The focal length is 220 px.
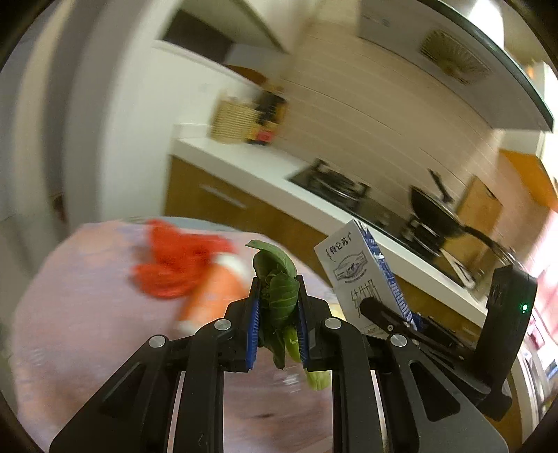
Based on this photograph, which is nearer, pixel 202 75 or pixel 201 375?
pixel 201 375

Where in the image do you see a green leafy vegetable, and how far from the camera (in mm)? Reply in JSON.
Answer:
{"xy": [279, 299], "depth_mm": 98}

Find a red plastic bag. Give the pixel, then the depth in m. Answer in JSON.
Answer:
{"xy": [178, 264], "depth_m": 0.272}

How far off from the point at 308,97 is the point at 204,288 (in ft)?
3.311

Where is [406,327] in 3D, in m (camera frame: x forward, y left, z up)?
(0.128, -0.096, -0.072)

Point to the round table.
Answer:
(76, 313)

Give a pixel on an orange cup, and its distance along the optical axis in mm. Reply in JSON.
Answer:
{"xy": [212, 299], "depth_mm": 241}

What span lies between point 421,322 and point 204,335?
21.1 cm

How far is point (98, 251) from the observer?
0.862ft

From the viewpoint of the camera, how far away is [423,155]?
835mm

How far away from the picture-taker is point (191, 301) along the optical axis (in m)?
0.234

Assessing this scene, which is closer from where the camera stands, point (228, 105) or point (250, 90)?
point (228, 105)

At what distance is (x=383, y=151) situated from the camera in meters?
0.899

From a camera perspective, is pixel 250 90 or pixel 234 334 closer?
pixel 234 334

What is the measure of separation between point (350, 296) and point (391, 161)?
3.126 ft

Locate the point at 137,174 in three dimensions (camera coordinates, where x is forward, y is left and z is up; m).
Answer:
(0.483, 0.389, 0.154)

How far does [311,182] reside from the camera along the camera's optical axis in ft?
2.178

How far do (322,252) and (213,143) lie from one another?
1.945 ft

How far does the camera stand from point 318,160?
76.9cm

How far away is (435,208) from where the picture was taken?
0.591 m

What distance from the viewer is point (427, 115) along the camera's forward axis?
2.455 feet
